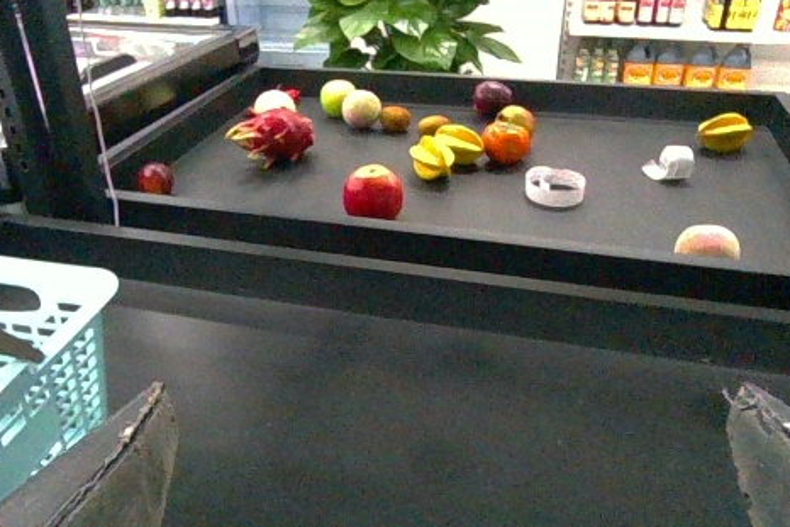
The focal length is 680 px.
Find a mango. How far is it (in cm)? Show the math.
Pixel: (723, 133)
Edges: (697, 133), (751, 133)
Apparent size = 751 − 697 = 54 px
Actual size ≈ 9.3 cm
Distance = focal length × actual size / apparent size = 680 × 9.3 / 54 = 117.1 cm
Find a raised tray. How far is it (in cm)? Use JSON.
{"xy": [600, 216], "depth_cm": 105.5}
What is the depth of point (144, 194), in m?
0.991
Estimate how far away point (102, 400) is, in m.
0.583
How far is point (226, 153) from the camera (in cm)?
128.3
